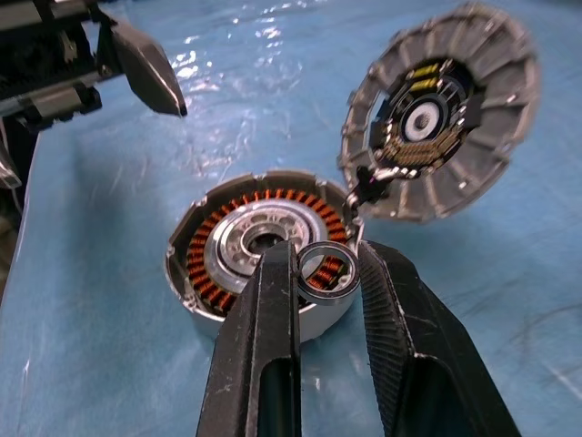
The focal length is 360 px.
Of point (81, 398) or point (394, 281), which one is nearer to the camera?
point (394, 281)

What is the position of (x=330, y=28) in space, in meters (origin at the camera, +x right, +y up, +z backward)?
(0.055, 0.238, -0.446)

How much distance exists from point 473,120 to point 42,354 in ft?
0.721

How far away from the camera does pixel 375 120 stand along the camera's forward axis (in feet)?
0.590

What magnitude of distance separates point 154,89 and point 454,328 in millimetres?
139

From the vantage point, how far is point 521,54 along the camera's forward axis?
0.398 ft

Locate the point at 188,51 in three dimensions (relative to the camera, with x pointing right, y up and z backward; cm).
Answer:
(-12.2, 21.1, -44.7)

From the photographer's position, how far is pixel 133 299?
19.1cm

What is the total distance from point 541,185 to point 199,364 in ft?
0.718

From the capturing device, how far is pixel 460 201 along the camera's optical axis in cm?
13.1

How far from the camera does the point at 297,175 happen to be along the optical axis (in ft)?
0.641

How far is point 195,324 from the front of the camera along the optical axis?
0.579 ft

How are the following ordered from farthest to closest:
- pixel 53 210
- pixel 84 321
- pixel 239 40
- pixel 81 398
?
pixel 239 40 > pixel 53 210 > pixel 84 321 > pixel 81 398

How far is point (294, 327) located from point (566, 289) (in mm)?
164

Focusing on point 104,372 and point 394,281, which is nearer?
point 394,281

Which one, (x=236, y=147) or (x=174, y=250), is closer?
(x=174, y=250)

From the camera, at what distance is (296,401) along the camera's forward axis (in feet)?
0.212

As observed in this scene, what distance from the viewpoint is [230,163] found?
0.270 m

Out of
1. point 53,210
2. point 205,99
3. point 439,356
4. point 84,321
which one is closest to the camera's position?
point 439,356

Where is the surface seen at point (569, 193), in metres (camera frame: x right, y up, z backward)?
(0.166, 0.015, -0.209)

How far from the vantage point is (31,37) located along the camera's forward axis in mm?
151

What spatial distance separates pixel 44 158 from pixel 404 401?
13.56 inches

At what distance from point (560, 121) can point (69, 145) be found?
1.301ft
